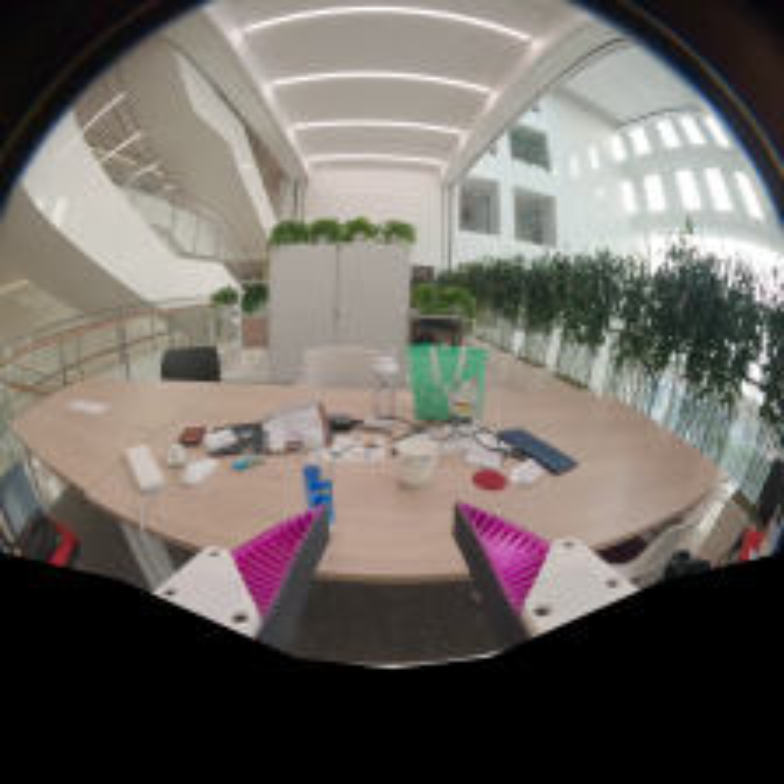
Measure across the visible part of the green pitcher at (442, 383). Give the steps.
Actual size ≈ 24.4 cm
Edge pixels: (411, 383), (481, 383)
Apparent size = 481 - 411 = 70 px
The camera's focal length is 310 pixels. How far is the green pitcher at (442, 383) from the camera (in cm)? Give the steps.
Depth = focal length × actual size / apparent size = 310 × 24.4 / 70 = 108.1 cm
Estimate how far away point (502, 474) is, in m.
0.748
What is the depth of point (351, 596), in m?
1.371
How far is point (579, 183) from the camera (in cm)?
393.7
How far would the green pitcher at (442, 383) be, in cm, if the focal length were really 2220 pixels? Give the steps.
Depth = focal length × actual size / apparent size = 2220 × 24.4 / 70 = 773.8 cm
